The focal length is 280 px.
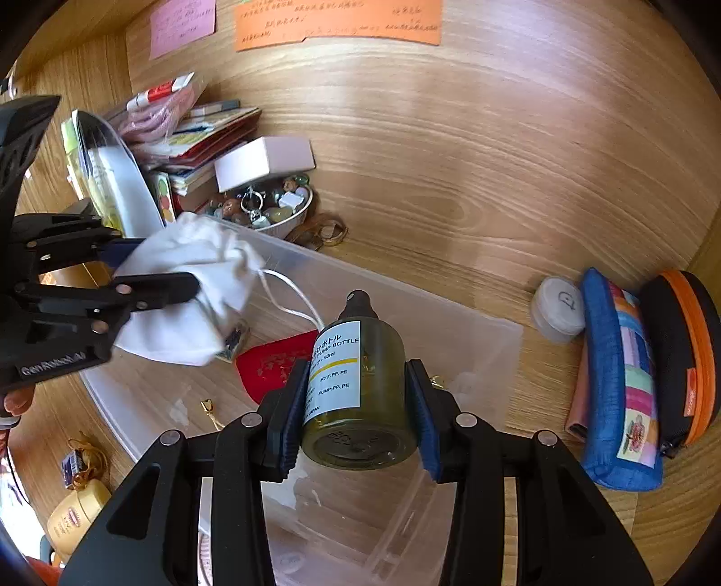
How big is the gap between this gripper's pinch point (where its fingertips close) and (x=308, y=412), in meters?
0.046

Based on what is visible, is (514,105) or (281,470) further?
(514,105)

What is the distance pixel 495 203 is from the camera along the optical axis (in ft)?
0.718

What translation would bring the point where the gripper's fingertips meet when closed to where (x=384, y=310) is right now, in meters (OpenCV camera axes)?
(0.016, -0.030, 0.045)

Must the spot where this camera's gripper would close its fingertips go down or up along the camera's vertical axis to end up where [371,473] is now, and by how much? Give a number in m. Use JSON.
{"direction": "down", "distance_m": 0.074}

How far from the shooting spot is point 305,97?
0.213m

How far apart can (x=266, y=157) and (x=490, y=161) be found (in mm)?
187

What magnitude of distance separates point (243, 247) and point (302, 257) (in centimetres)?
3.9

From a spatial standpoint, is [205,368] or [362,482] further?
[205,368]

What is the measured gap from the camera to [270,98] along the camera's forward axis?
223 millimetres

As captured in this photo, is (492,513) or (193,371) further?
(193,371)

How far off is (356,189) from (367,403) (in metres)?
0.237

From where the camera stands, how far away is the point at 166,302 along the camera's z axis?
119mm

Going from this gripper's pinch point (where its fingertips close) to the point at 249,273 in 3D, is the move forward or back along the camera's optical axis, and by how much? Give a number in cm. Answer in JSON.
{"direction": "forward", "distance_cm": 2.5}

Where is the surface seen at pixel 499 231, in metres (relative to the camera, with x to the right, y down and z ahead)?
(0.137, -0.065, 0.235)

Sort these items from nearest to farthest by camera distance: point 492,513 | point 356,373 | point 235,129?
point 492,513 < point 356,373 < point 235,129

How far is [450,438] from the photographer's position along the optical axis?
0.231 feet

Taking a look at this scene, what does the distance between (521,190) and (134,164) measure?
1.163 ft

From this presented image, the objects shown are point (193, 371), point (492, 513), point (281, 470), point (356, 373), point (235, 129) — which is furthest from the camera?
point (235, 129)

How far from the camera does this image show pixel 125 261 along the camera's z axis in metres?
0.119

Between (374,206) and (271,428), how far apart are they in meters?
0.246

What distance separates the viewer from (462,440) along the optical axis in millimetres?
68

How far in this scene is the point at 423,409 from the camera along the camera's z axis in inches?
3.19

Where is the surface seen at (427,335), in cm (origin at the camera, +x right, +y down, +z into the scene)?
(4.5, 2.2, 17.1)

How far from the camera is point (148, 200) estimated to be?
0.214 metres

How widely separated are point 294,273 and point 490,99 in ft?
0.676

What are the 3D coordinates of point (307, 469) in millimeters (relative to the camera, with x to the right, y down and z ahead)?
(-31, 109, 153)
